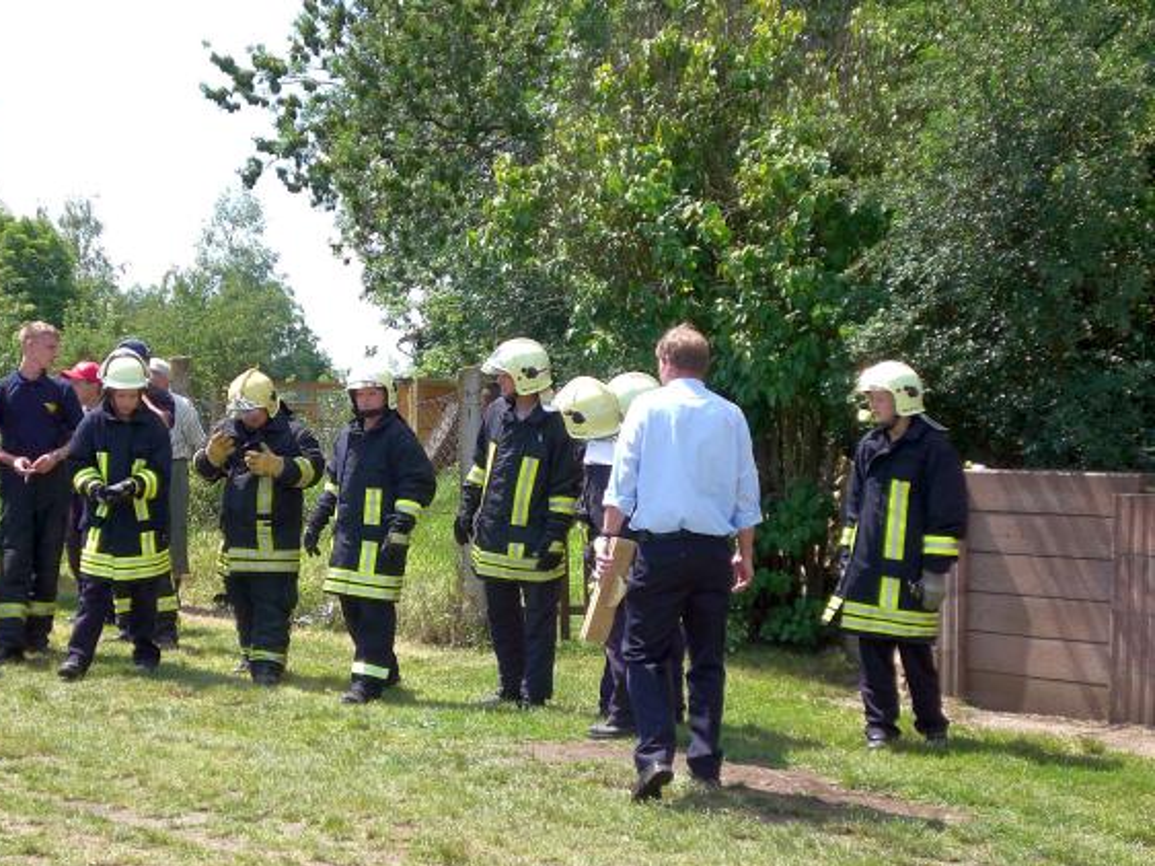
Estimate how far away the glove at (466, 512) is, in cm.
1175.0
